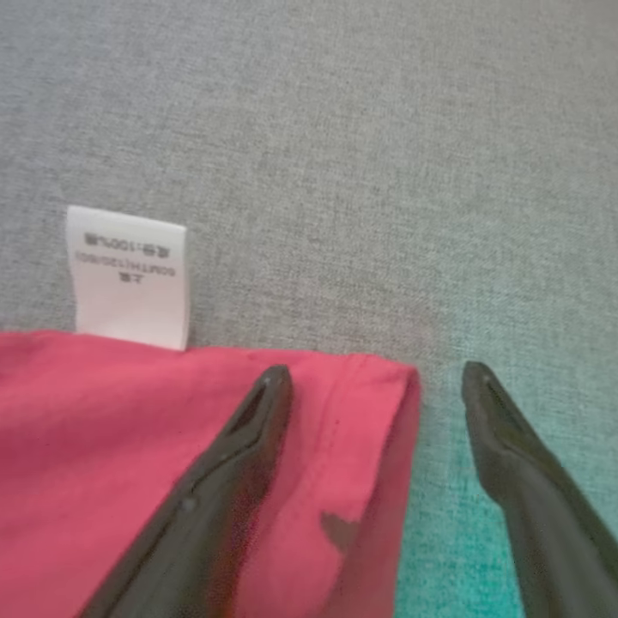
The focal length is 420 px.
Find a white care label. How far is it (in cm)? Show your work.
Position in the image: (126, 250)
Opposite edges: (70, 267), (188, 288)
Apparent size = sqrt((188 - 70)**2 + (288 - 267)**2) = 120 px
Real size ~ 2.7 cm
Distance = focal length * real size / apparent size = 420 * 2.7 / 120 = 9.4 cm
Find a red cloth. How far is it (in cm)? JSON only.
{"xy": [12, 439], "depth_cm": 8.8}
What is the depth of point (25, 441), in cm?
8.8
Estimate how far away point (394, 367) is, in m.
0.104
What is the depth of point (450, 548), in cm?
10.2
